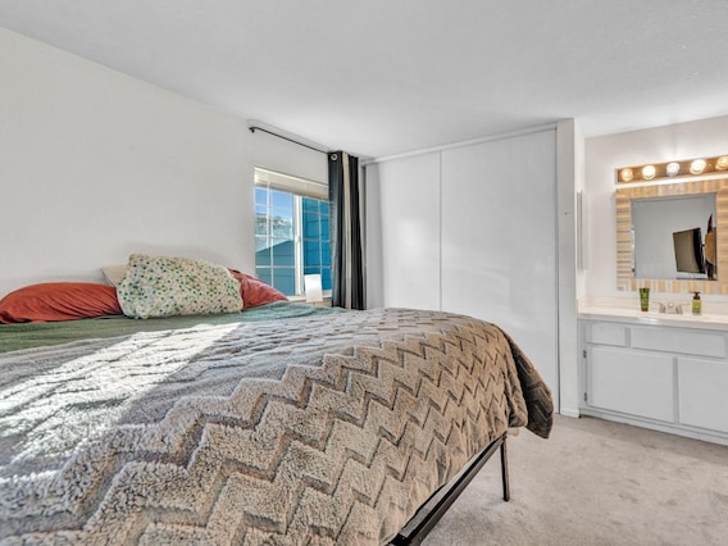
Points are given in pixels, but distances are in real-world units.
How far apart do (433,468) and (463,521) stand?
936 mm

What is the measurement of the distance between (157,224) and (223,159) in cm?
74

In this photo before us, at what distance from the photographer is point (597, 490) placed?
1.96 meters

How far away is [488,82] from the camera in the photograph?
2371mm

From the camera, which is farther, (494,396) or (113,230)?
(113,230)

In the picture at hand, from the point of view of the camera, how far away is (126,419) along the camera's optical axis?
614mm

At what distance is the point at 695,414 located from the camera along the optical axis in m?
2.53

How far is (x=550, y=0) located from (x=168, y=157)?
2.34m

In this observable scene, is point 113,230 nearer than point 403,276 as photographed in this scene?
Yes

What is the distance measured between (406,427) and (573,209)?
265 cm

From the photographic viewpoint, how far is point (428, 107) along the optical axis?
9.00ft

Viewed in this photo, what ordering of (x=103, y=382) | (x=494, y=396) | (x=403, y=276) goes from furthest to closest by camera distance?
(x=403, y=276) → (x=494, y=396) → (x=103, y=382)

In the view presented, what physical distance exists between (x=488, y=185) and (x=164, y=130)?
103 inches

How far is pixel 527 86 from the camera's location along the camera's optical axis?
2.42m

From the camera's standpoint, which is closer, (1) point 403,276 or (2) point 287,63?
(2) point 287,63

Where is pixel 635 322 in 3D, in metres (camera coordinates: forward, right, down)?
(2.75, 2.01, 0.37)

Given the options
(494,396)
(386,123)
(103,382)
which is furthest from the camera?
(386,123)

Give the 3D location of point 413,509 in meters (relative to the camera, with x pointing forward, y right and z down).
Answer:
(0.95, 0.13, 0.60)

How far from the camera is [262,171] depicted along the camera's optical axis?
127 inches

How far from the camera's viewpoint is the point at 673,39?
187 centimetres

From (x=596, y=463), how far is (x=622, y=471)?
0.42 ft

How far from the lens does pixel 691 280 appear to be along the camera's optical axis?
2.98 m

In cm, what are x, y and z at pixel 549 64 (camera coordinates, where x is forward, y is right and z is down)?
(214, 106, -120)
